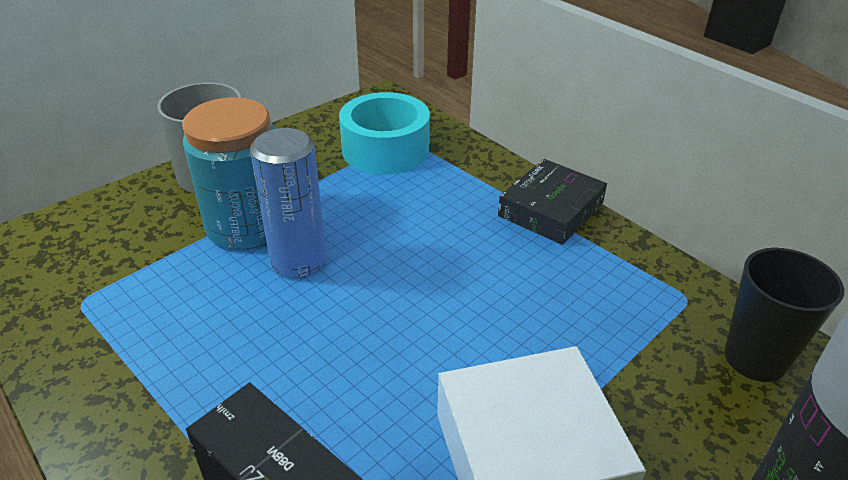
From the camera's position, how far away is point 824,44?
2.996 m

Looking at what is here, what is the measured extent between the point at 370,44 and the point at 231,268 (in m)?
2.754

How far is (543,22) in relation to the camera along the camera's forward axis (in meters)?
0.930

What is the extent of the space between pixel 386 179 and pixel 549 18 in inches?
13.36

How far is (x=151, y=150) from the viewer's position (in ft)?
2.875

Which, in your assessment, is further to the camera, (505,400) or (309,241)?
(309,241)

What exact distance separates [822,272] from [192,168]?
530 millimetres

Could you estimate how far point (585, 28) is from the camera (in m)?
0.881

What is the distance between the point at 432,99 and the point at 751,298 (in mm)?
2415

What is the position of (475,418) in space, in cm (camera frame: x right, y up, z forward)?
(3.5, -12.0, 46.9)

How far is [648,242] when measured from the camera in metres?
0.693

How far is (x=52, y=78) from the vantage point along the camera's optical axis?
2.482ft

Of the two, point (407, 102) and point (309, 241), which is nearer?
point (309, 241)

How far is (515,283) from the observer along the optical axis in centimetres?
64.5

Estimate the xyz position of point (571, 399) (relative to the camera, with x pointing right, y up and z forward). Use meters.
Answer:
(0.102, -0.110, 0.481)

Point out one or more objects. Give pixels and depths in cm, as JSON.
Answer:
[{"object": "jar", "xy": [226, 168], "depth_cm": 61.3}, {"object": "cup", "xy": [773, 322], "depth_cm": 51.2}]

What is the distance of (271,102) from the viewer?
0.959 metres

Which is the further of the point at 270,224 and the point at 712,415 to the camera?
the point at 270,224
